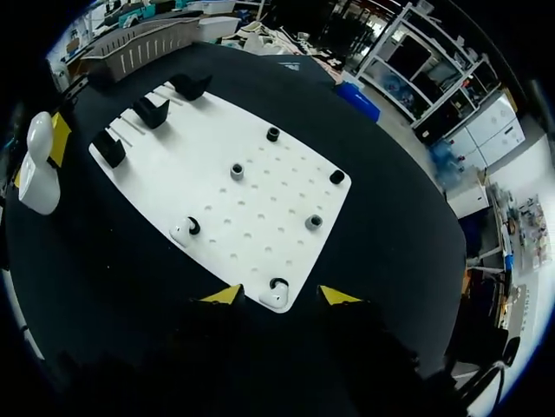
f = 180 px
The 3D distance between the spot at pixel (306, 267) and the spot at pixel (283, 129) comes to 6.3 inches.
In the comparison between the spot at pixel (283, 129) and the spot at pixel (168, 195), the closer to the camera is the spot at pixel (168, 195).
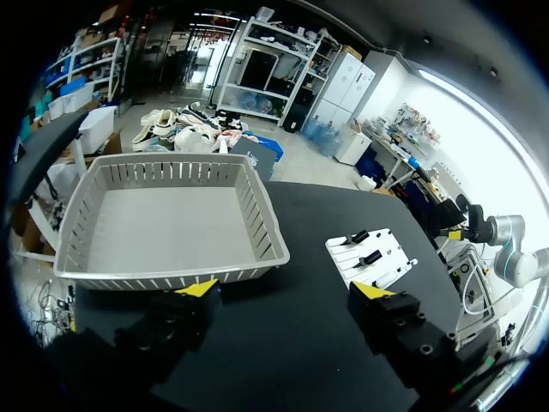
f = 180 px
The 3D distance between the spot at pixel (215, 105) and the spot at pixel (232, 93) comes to 14.1 inches.
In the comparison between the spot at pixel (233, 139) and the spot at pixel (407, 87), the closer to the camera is the spot at pixel (233, 139).
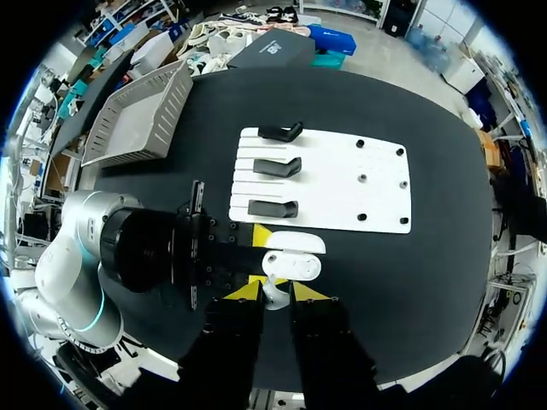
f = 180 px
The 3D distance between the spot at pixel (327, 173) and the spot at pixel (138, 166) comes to 15.8 inches.
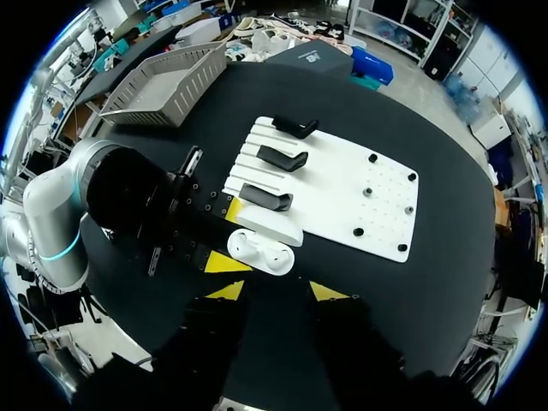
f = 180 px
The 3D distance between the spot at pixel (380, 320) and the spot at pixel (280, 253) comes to 9.1 inches.
